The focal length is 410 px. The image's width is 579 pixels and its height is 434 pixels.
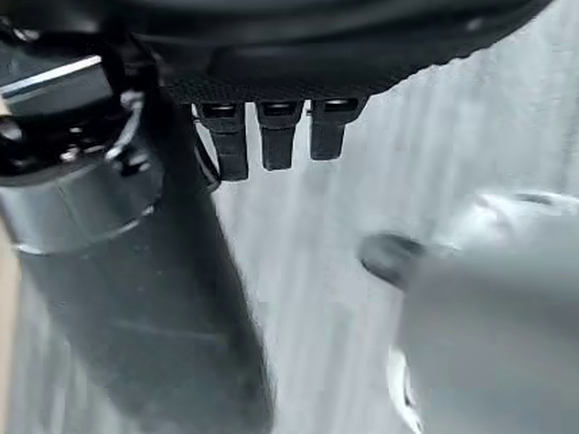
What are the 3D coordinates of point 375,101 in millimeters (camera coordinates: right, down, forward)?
(114, -156, 568)

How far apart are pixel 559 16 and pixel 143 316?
0.62m

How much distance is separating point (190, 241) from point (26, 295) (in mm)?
849

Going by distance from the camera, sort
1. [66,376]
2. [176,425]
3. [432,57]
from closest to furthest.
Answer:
[432,57]
[176,425]
[66,376]

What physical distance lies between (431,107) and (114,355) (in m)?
0.56

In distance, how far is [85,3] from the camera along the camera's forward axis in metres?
0.04

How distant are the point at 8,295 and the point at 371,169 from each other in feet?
2.14

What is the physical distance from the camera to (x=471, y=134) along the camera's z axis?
0.55 m

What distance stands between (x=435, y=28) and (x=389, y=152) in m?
0.54

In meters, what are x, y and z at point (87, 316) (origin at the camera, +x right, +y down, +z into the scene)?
(-0.030, 0.015, 0.058)

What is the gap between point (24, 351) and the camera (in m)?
0.75

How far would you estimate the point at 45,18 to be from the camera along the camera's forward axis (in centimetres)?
4.2

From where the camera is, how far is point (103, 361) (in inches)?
2.49

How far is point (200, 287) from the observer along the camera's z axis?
0.206 ft

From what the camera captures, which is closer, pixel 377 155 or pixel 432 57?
pixel 432 57

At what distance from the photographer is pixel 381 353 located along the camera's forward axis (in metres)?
0.59

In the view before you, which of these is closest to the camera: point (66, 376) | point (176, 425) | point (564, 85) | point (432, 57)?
point (432, 57)

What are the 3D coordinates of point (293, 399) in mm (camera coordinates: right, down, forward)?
(4, 278, 634)

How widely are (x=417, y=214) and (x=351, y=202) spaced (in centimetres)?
8.6

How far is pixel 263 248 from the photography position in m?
0.62

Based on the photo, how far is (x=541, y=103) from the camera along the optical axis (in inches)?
20.83

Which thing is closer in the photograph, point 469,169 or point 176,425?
point 176,425

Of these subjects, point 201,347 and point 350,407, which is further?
point 350,407
